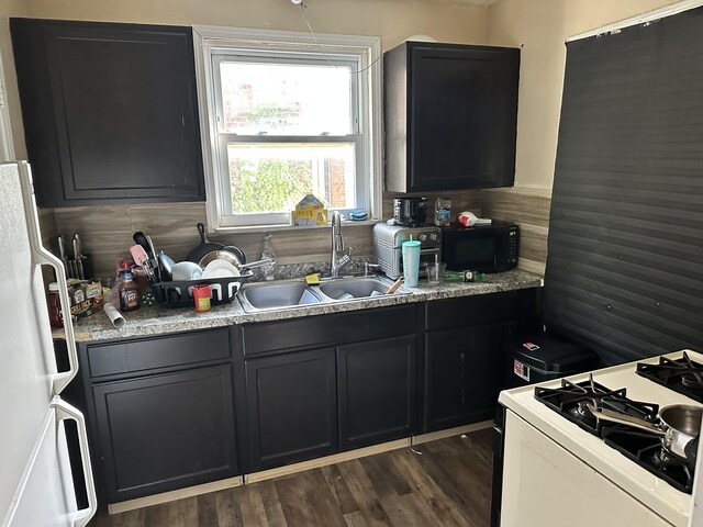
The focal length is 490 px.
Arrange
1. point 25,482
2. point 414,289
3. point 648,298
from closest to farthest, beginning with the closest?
point 25,482, point 648,298, point 414,289

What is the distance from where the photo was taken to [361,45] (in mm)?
2729

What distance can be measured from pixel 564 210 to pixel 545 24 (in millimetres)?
957

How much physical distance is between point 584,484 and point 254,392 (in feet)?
4.85

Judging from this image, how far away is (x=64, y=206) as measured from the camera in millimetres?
2135

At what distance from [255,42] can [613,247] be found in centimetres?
200

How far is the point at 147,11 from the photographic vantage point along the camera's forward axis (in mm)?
2371

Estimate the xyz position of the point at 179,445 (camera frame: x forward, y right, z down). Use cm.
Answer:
(220, -77, 81)

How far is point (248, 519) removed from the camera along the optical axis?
2160mm

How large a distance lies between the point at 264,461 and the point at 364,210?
148cm

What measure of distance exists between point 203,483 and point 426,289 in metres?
1.41

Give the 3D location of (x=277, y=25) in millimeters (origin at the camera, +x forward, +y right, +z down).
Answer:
(2562, -385, -1235)

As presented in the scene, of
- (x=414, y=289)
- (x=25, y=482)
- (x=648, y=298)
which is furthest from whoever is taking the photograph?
(x=414, y=289)

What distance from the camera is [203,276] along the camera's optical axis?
2.28 meters

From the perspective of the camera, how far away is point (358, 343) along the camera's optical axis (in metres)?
2.39

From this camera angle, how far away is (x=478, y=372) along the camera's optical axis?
2.65m

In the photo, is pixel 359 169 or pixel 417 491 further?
pixel 359 169

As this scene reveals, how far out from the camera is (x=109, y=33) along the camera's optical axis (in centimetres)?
207

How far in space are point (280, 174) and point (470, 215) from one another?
111 centimetres

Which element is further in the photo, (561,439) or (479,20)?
(479,20)

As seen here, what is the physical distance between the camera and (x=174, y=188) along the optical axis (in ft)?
7.45

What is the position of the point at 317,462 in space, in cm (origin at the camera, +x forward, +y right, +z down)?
(251, -17, 101)

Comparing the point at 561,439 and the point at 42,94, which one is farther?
the point at 42,94
